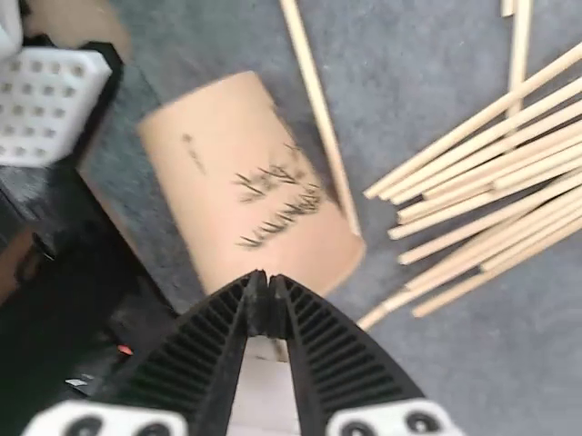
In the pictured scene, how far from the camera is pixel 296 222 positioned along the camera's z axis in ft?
0.525

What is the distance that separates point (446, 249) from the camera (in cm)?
23.1

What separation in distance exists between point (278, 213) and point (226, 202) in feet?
0.066

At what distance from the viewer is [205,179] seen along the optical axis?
0.156m

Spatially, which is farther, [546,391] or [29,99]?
[546,391]

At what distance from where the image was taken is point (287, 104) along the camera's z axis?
19.6 centimetres

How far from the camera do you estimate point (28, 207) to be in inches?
8.48

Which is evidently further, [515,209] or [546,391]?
[546,391]

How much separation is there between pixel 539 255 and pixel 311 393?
199 mm

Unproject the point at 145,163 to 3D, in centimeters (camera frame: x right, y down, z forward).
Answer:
(-7.8, -2.8, 20.8)

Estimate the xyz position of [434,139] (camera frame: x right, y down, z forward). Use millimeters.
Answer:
(67, -39, 204)

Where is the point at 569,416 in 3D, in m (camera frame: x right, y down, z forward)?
(0.188, 0.138, 0.285)

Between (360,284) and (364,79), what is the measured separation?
114mm

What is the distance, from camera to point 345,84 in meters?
0.193

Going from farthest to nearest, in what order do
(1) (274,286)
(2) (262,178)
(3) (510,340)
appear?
1. (3) (510,340)
2. (2) (262,178)
3. (1) (274,286)

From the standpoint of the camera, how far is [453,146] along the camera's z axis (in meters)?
0.203

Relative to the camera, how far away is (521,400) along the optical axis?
277mm

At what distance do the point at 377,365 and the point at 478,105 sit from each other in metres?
0.154

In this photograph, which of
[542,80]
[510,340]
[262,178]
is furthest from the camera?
[510,340]

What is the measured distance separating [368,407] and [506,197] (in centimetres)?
17.5

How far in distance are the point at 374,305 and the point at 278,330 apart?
0.451ft

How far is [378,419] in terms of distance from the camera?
0.246 feet
